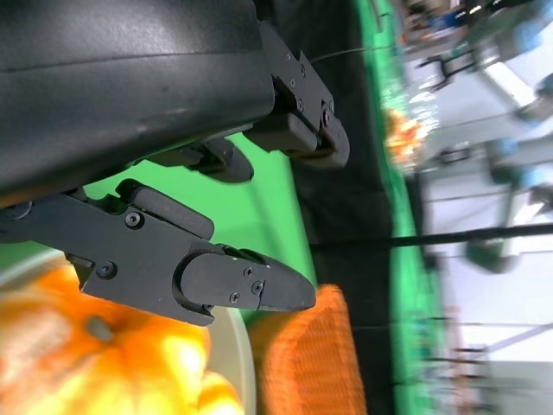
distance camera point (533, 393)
It's about 1356 millimeters away.
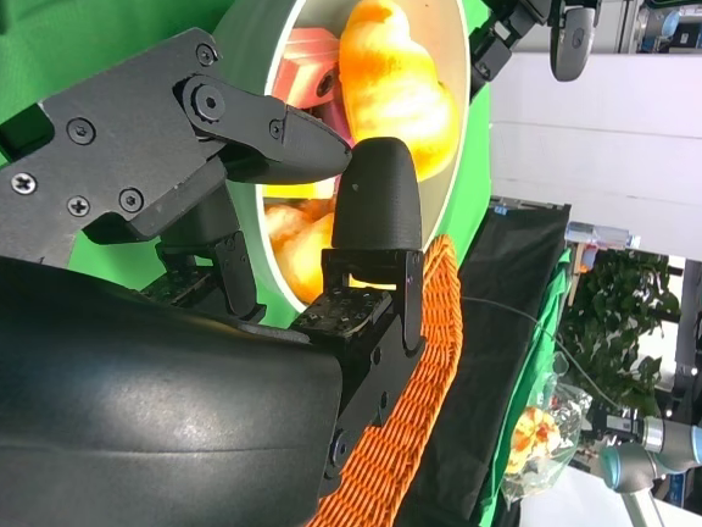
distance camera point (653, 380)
It's about 4133 millimeters away.
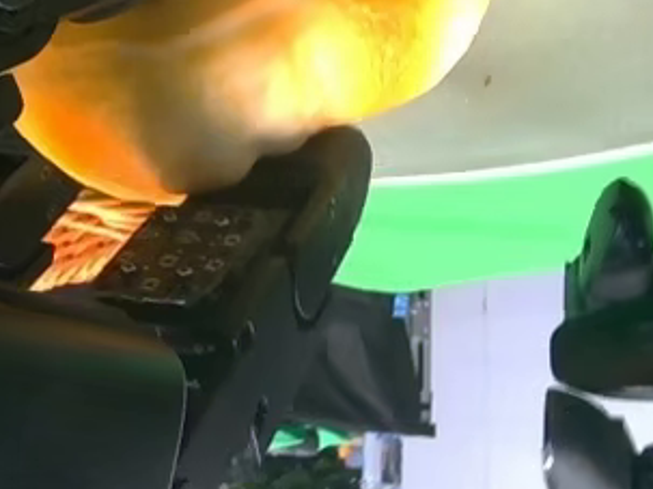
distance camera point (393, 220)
It's about 492 millimeters away.
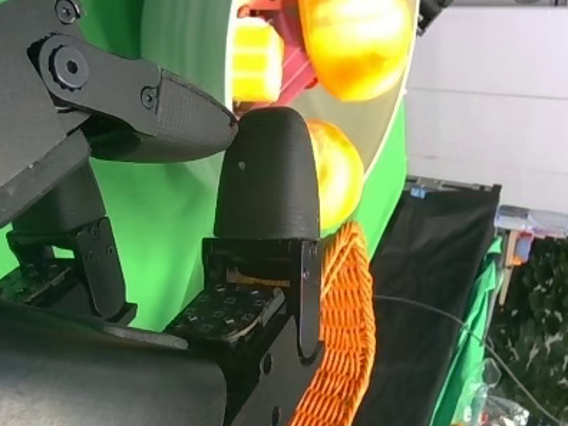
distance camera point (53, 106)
It's about 105 millimeters away.
